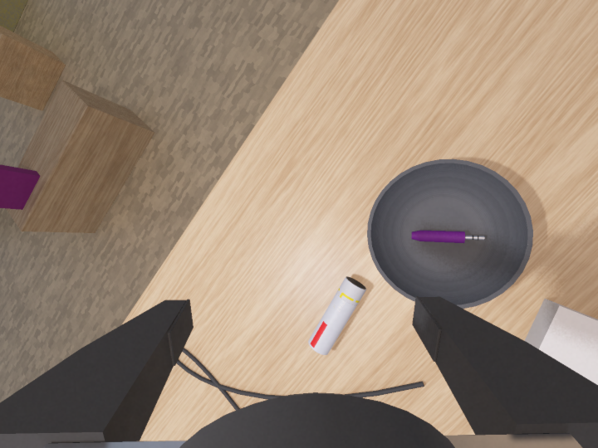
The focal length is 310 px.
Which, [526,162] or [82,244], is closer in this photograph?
[526,162]

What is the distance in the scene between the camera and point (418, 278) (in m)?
0.258

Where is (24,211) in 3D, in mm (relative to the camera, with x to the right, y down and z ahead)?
(-1145, -54, 1314)

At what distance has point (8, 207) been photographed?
1.273m

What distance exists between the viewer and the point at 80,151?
1.287 m

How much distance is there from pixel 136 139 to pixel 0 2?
1462mm

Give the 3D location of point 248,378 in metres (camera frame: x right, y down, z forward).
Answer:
(-0.052, 0.160, 0.325)

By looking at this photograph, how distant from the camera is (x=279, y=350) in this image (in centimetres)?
31.4

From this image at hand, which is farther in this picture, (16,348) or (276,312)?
(16,348)

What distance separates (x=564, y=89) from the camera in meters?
0.236

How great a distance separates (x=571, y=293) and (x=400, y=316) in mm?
122

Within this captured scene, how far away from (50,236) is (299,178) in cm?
200.5

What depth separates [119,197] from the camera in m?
1.564

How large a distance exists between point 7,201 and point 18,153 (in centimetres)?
92.4

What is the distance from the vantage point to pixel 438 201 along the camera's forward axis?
0.262 m

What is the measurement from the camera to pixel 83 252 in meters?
1.645

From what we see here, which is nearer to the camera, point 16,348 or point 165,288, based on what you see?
point 165,288
